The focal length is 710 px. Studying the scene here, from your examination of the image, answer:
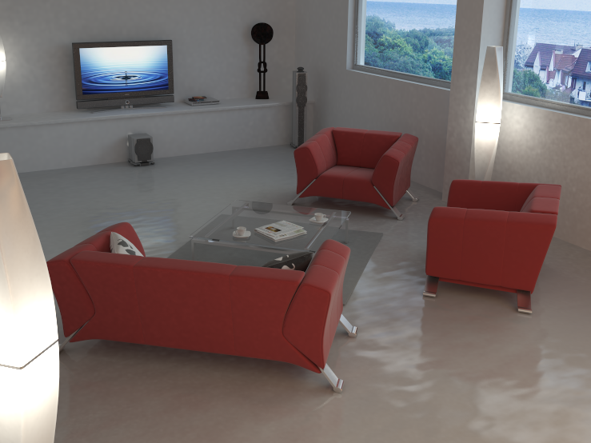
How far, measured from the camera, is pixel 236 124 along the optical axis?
10.2 meters

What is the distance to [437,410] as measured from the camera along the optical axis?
163 inches

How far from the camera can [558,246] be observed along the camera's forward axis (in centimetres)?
671

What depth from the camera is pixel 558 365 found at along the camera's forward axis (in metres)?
4.65

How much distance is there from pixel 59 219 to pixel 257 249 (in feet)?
8.24

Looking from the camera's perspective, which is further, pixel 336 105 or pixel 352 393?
pixel 336 105

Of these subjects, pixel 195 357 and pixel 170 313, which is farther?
pixel 195 357

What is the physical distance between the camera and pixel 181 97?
10.3 meters

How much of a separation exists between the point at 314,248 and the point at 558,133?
273 centimetres

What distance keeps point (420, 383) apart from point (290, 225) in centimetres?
215

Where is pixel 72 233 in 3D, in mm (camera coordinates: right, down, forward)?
(-2169, 112, 6860)

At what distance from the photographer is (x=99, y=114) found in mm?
9291

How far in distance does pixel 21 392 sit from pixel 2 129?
693 cm

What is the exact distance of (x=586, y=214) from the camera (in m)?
6.59

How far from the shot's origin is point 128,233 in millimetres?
5040

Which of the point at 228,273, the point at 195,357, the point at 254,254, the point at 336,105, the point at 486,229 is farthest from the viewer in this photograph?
the point at 336,105

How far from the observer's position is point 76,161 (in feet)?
30.3

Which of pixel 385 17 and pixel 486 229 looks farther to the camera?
pixel 385 17

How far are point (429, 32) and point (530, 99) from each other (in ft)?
5.77

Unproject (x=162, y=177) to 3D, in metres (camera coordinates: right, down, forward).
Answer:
(-1.66, -0.54, 8.80)

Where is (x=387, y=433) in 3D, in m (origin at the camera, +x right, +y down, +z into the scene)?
(0.50, 1.15, 3.94)

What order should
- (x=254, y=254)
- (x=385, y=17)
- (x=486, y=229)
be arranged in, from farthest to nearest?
(x=385, y=17), (x=254, y=254), (x=486, y=229)

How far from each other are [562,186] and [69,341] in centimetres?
468
